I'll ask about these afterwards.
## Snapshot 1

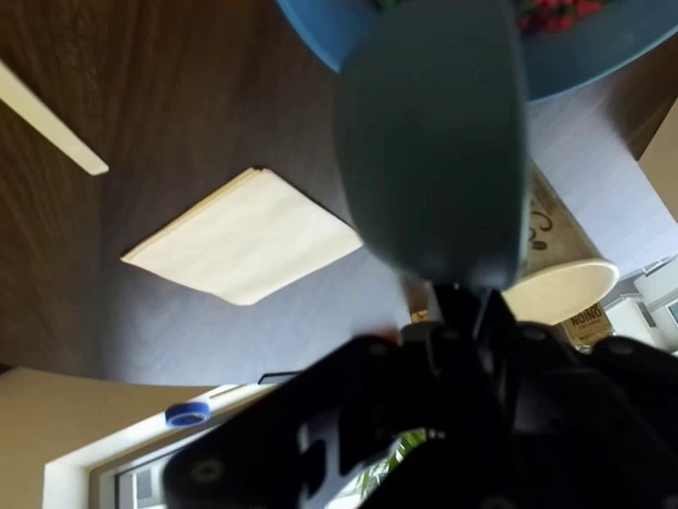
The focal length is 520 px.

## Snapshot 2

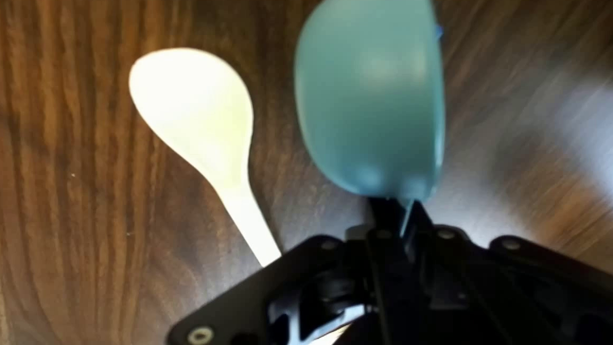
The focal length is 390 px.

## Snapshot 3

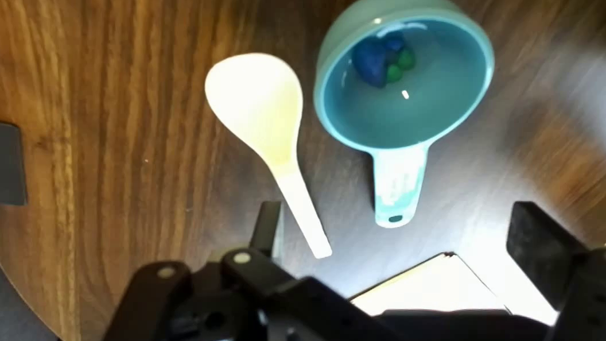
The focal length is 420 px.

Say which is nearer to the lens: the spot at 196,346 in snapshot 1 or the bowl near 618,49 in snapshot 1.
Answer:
bowl near 618,49 in snapshot 1
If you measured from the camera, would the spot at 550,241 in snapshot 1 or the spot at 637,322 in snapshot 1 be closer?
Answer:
spot at 550,241 in snapshot 1
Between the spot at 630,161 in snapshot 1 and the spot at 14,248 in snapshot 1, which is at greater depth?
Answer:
spot at 630,161 in snapshot 1
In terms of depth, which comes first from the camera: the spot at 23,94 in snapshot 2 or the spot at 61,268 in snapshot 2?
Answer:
spot at 23,94 in snapshot 2
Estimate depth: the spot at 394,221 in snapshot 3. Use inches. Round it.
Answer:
9
